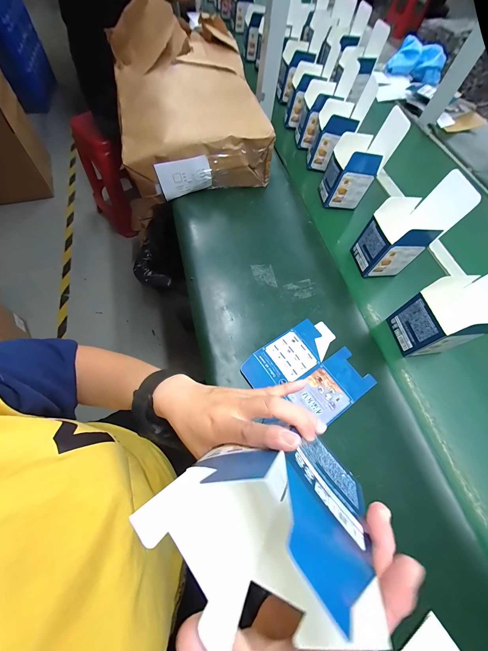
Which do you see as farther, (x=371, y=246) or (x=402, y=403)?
(x=371, y=246)

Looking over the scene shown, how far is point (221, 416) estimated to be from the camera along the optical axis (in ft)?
0.71

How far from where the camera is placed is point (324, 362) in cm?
43.4

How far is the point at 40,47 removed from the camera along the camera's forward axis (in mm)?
1495

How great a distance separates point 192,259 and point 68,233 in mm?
1286

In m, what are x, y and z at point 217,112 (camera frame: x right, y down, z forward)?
(-0.061, -0.470, 0.556)

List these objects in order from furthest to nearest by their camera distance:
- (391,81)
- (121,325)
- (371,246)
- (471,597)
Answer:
(121,325)
(391,81)
(371,246)
(471,597)

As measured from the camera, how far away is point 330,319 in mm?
475

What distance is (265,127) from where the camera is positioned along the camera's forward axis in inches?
20.36

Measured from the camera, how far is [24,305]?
1.22 meters

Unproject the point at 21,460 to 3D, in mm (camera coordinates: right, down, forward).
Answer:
(-166, 101, 178)

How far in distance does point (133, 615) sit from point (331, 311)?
46.3 cm

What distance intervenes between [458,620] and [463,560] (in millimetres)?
62

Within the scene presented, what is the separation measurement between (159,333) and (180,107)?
891 mm

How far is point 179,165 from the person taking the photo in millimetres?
522

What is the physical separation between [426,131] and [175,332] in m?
1.18

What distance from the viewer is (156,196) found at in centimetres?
57.6

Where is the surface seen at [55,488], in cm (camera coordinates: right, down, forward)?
(-14.6, 12.6, 18.5)

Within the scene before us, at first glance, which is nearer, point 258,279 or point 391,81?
point 258,279

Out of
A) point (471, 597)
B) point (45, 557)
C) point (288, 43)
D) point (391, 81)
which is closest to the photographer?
point (45, 557)

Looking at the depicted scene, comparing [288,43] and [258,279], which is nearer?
[258,279]

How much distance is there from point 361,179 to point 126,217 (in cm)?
121.4

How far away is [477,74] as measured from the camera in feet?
5.04
